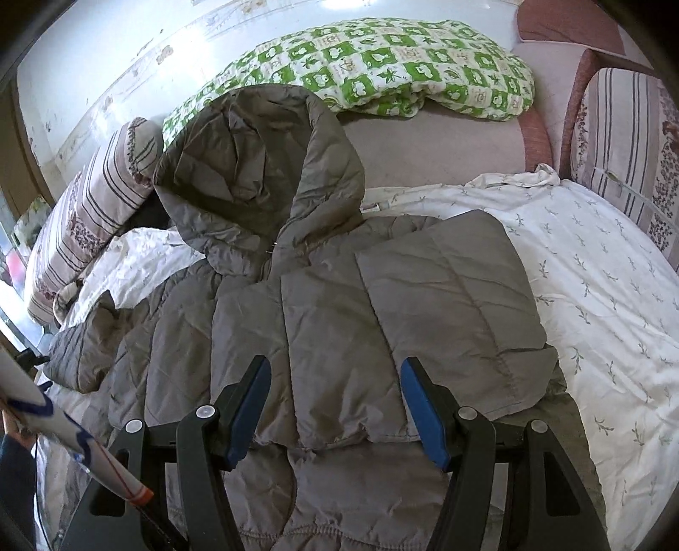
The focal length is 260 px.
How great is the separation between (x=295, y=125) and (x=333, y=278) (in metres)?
0.206

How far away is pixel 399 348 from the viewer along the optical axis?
169 mm

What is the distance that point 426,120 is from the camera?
0.349 m

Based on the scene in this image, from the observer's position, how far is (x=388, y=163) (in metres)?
0.402

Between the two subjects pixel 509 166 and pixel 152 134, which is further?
pixel 152 134

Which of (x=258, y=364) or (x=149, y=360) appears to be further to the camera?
(x=149, y=360)

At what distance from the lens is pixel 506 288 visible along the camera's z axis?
0.168 m

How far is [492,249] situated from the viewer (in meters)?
0.190

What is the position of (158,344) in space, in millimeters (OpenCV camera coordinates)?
(-169, 50, 204)

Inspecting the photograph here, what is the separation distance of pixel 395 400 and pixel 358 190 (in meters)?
0.253

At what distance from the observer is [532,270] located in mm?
225

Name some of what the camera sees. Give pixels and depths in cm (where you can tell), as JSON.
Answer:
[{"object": "bed", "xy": [615, 297]}, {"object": "jacket", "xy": [340, 305], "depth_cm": 20.3}, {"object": "green checked quilt", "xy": [382, 64]}, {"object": "striped pillow", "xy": [85, 221]}]

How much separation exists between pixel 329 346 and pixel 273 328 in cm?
5.0

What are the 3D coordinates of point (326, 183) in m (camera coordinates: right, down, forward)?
(-0.012, -0.133, 0.299)

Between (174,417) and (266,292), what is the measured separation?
5.48 inches

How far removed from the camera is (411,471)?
0.123 m

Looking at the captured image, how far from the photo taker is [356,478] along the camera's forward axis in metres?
0.129

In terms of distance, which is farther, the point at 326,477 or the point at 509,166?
the point at 509,166
